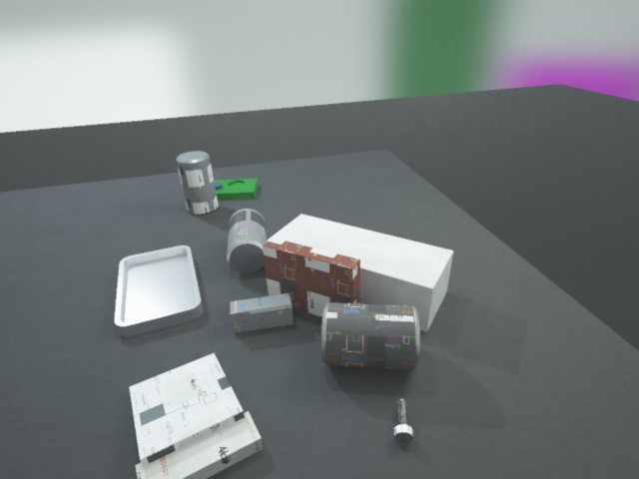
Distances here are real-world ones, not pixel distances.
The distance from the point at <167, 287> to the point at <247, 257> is 13cm.
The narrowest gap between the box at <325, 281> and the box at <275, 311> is 1cm.
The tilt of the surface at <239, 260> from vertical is 0 degrees.
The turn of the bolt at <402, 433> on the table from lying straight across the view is 83 degrees.
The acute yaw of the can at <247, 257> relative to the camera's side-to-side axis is 81 degrees.
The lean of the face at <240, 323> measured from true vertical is 0 degrees.
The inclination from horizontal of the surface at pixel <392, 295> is 90 degrees.
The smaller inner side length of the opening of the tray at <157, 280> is 10cm.
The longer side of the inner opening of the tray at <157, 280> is 17cm.
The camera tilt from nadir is 59 degrees.
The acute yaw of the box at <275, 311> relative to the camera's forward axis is 80 degrees.
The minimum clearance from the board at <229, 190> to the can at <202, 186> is 1cm.
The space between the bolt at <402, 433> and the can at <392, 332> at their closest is 4cm.
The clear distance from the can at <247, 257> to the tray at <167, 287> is 5cm.
